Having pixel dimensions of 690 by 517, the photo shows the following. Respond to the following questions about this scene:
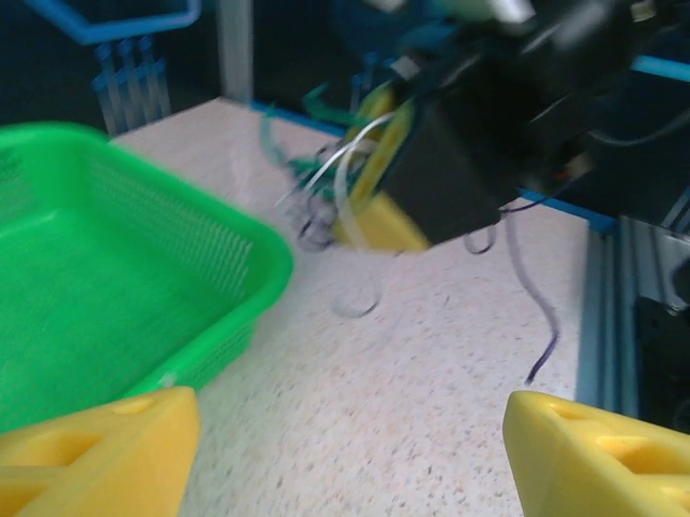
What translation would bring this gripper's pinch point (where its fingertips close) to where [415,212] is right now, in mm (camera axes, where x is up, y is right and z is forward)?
(52, 26, 68)

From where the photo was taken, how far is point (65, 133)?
448 millimetres

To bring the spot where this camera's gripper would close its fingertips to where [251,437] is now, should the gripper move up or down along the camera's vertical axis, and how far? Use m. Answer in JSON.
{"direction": "down", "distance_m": 0.101}

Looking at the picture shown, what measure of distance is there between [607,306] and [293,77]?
2.109ft

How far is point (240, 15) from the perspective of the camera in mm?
750

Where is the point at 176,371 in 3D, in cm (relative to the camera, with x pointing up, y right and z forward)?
(-6.5, -9.7, 24.0)

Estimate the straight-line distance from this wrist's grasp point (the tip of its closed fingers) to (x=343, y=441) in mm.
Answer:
250

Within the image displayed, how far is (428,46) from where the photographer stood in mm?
168

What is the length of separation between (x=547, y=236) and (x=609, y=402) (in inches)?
10.13

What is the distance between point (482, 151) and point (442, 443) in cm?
25.3

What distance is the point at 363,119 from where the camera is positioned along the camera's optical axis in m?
0.19

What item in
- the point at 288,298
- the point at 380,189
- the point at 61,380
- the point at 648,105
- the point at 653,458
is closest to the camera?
the point at 653,458

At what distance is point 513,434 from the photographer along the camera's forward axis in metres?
0.09

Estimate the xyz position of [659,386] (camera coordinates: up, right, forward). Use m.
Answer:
(-0.119, 0.293, 0.386)

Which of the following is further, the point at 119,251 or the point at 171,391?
the point at 119,251

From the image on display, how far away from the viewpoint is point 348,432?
326mm

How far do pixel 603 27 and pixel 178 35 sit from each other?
0.71m

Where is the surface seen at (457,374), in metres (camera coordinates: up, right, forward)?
(-0.106, 0.102, 0.380)

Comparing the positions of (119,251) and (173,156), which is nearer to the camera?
(119,251)

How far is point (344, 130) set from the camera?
0.78 m

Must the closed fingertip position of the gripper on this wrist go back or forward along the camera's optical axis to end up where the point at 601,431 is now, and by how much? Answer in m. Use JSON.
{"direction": "back", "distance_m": 0.022}

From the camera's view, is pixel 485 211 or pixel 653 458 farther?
pixel 485 211

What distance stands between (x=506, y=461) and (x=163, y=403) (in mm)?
315

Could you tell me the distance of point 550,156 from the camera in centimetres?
14.8

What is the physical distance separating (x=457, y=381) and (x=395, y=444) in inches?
3.42

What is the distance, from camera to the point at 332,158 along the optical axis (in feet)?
0.58

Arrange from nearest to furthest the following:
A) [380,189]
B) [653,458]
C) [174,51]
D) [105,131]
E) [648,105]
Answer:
[653,458], [380,189], [648,105], [105,131], [174,51]
